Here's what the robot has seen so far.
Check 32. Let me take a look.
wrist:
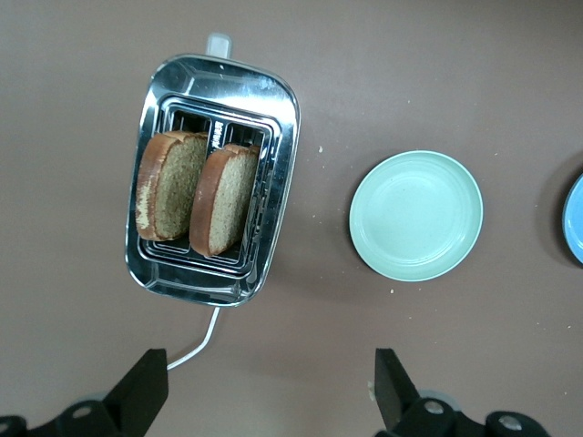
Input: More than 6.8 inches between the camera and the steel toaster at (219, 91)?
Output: Yes.
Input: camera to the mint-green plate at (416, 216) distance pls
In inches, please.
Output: 21.2 inches.
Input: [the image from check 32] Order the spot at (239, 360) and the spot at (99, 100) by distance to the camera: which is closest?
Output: The spot at (99, 100).
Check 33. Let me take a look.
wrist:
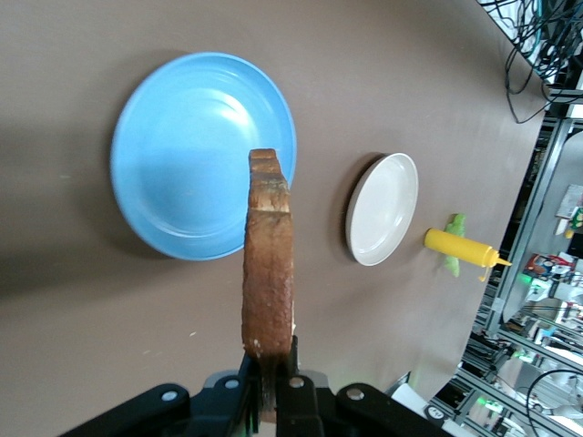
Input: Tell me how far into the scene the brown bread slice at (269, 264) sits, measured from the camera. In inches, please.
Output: 4.7 inches.
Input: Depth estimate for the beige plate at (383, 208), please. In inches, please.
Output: 25.1 inches.
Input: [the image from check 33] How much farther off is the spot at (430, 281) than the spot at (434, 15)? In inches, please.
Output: 15.1 inches.
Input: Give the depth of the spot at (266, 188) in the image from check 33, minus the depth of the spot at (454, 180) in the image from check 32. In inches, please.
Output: -14.7 inches.
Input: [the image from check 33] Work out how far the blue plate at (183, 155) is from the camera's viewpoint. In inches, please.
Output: 13.1 inches.
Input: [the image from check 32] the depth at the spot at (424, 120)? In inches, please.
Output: 20.3 inches.
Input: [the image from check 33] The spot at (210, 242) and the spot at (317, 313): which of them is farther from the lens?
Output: The spot at (317, 313).
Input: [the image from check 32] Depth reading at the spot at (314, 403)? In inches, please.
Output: 24.2 inches.
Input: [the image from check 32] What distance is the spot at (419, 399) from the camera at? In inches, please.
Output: 4.4 inches.
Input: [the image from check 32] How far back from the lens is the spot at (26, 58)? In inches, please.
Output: 19.3 inches.
